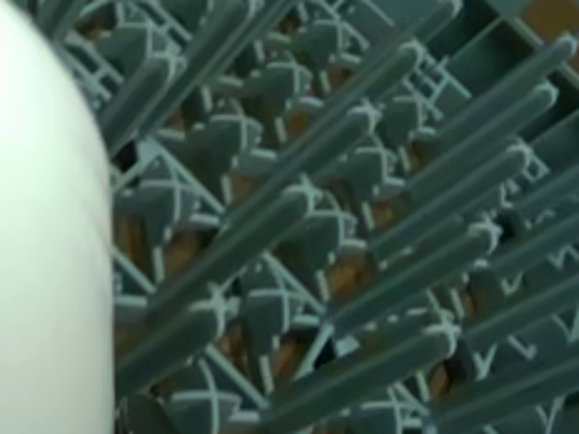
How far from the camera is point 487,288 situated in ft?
1.315

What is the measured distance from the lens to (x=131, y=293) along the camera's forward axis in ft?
0.903

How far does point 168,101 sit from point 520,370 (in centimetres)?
15.6

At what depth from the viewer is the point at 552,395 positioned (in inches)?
11.51

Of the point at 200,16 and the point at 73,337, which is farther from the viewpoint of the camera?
the point at 200,16

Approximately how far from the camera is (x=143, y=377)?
0.251 m

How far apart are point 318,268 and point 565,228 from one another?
4.94 inches

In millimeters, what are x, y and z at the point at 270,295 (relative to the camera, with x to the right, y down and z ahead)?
(-8, 27, 287)

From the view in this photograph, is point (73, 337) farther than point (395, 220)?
No

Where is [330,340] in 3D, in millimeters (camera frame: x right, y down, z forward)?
(13, 45, 316)

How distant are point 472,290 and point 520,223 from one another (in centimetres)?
5.7

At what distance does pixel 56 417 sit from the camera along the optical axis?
0.247 feet

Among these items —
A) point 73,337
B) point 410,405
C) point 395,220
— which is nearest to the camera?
point 73,337

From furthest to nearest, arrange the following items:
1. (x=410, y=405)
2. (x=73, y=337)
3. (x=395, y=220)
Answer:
(x=395, y=220), (x=410, y=405), (x=73, y=337)

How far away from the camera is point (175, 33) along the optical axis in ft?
1.155

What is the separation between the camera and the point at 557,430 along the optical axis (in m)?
0.360

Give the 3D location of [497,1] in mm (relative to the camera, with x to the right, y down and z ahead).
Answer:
(105, -112, 444)

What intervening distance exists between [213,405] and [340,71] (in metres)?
0.212

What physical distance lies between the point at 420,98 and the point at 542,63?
5.5 cm

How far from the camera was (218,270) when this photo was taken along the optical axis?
277mm

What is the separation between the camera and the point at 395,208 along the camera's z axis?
399 mm

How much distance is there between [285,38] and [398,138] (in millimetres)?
72
